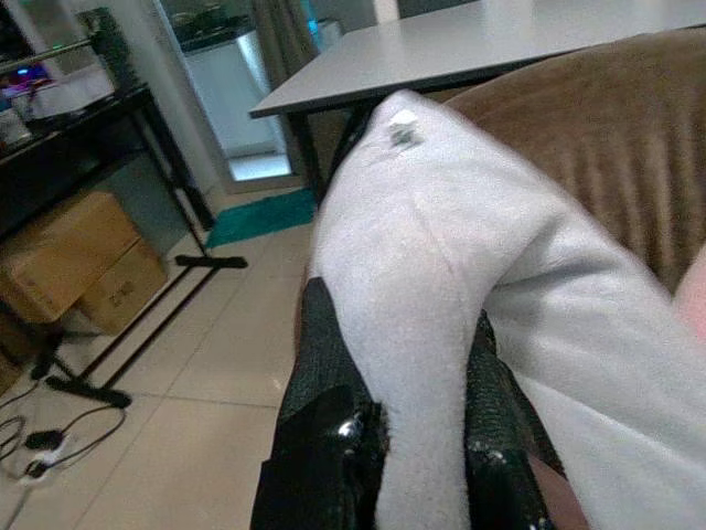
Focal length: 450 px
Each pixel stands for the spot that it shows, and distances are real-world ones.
measured distance point (7, 486) to point (570, 167) ... 56.4 inches.
camera depth of point (7, 486) ... 43.7 inches.
point (365, 384) vs point (603, 126) closest ... Point (365, 384).
farthest of point (10, 468) and point (484, 382) ... Point (10, 468).
